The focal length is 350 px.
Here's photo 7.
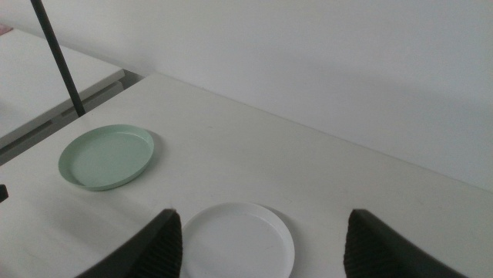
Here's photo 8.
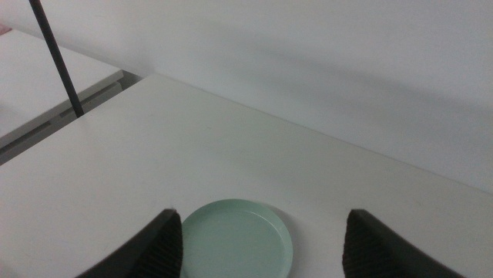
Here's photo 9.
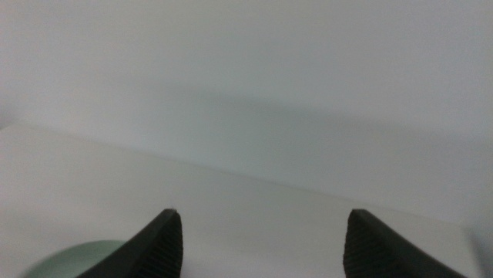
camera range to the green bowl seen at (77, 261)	0.474 m
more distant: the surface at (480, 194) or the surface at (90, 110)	The surface at (90, 110)
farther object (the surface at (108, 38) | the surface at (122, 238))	The surface at (108, 38)
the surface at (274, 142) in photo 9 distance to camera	0.647 m
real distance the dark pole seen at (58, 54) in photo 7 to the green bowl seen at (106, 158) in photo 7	0.250 m
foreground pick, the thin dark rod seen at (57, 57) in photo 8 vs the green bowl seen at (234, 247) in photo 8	The green bowl
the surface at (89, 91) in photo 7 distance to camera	0.931 m
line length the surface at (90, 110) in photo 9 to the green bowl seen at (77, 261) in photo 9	0.384 m
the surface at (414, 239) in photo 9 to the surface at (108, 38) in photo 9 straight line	0.647 m
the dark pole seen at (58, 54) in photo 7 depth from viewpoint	0.749 m
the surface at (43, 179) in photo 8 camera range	0.680 m
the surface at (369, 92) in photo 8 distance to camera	0.642 m
